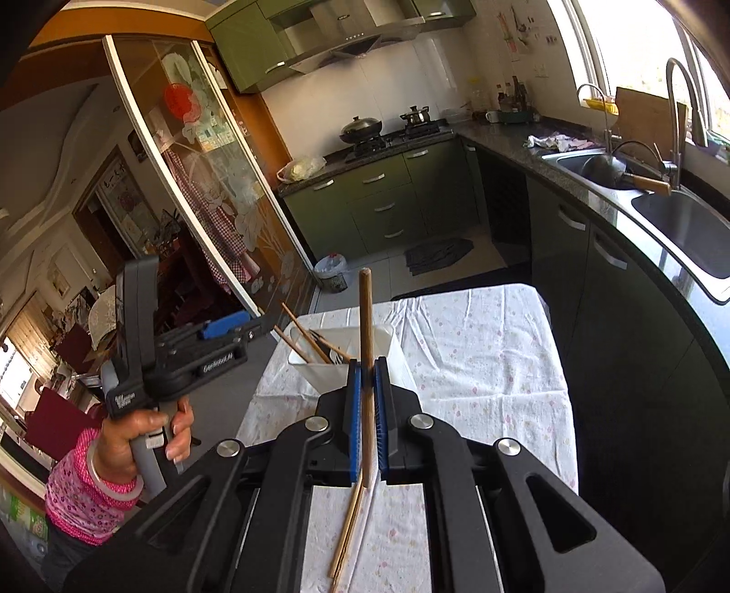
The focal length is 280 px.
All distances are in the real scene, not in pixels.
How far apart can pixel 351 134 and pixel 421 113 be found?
526 millimetres

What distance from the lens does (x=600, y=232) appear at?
47.9 centimetres

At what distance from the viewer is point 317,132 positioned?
79.14 inches

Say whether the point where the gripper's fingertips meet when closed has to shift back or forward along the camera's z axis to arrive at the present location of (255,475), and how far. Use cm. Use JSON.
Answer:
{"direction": "back", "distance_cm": 6.4}

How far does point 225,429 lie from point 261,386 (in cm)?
123.2

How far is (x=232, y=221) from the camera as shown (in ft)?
4.33

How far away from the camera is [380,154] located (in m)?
1.64

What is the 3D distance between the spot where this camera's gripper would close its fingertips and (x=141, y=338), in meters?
0.16

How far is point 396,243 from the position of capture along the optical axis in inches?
81.91

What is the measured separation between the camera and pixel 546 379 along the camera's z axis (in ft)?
1.17

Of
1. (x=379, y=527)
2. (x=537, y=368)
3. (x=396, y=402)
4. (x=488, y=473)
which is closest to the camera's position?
(x=488, y=473)

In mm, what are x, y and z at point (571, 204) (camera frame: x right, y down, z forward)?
(568, -264, 577)

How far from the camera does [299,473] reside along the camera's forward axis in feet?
0.20

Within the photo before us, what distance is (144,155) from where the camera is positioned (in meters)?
2.00

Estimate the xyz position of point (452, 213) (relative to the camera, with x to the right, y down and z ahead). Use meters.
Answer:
(0.647, -0.633, 1.883)

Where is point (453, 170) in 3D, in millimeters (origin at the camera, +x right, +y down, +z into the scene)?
(604, -872, 1668)

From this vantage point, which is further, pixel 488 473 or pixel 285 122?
pixel 285 122

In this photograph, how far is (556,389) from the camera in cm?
33.4

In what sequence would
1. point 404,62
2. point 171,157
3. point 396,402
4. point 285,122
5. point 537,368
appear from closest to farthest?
point 396,402, point 537,368, point 171,157, point 404,62, point 285,122

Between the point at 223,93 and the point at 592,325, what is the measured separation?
90.47 inches

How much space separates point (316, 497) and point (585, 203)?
83.7 cm

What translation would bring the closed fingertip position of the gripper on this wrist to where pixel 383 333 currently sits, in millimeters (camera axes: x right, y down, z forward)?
(25, 4, 223)

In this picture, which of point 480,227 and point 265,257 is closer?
point 265,257

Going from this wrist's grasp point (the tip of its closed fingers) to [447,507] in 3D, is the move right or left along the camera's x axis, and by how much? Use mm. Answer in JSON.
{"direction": "right", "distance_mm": 18}

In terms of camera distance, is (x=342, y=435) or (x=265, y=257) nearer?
(x=342, y=435)

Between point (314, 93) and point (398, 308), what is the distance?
210.9 cm

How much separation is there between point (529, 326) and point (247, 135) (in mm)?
1982
